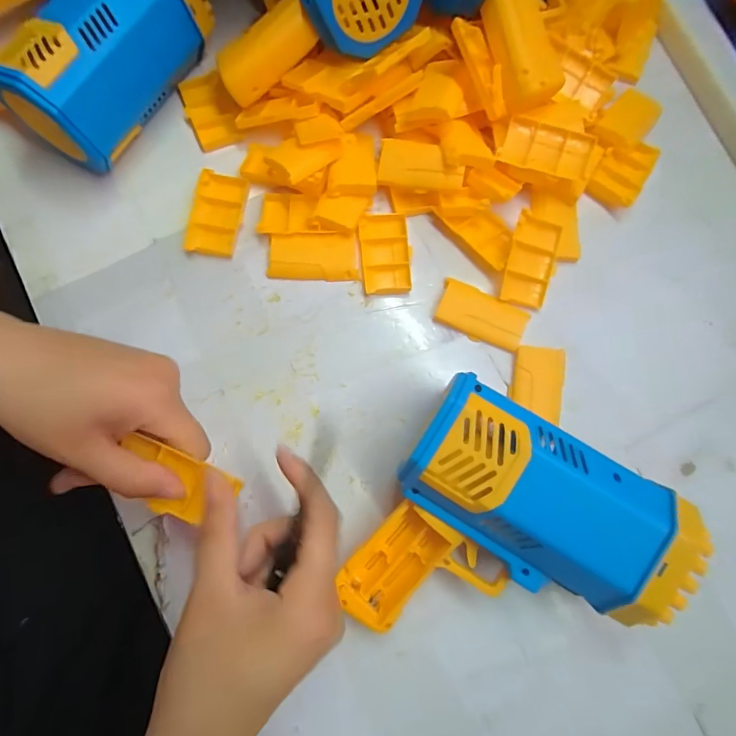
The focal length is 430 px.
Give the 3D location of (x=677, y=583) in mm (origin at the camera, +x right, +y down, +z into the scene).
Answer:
(150, 104, 209)

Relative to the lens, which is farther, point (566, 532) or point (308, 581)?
point (566, 532)

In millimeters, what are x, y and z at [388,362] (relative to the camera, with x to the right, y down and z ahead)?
(15, -4, 311)

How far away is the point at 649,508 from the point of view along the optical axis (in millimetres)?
216

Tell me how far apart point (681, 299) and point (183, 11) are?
1.398 feet

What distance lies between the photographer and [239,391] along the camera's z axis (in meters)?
0.30

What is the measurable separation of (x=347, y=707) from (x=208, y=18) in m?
0.50

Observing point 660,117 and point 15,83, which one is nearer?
point 15,83

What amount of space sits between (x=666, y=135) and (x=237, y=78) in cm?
34.9

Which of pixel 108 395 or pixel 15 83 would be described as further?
pixel 15 83

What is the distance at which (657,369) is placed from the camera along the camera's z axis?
0.32 metres

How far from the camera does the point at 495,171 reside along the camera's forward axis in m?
0.32

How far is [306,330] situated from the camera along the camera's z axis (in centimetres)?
31.3

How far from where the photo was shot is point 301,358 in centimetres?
31.0

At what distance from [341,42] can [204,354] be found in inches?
9.73

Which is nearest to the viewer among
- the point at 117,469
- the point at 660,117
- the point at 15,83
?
the point at 117,469

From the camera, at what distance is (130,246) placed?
1.073 feet

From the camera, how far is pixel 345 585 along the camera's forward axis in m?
0.26

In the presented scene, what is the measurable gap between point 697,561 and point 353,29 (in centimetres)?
39.0

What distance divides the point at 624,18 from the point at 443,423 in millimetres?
374

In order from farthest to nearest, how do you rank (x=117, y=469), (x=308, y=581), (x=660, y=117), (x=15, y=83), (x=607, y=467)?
(x=660, y=117) > (x=15, y=83) > (x=607, y=467) > (x=117, y=469) > (x=308, y=581)

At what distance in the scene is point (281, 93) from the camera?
342 millimetres

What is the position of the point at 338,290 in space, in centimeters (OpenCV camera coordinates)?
(-2.2, -5.7, 32.1)
